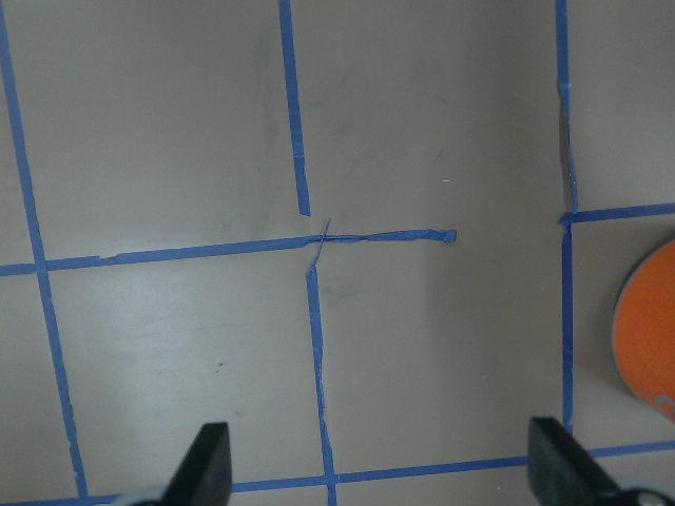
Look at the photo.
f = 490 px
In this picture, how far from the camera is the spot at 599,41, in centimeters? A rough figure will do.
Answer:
Approximately 43 centimeters.
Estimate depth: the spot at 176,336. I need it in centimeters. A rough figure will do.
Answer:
Approximately 46 centimeters.
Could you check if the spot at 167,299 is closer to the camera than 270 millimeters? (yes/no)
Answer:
No.
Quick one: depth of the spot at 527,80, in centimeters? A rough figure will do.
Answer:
Approximately 43 centimeters.
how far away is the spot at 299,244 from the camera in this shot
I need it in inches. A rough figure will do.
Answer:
Approximately 18 inches.
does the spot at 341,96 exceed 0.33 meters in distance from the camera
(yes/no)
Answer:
Yes.
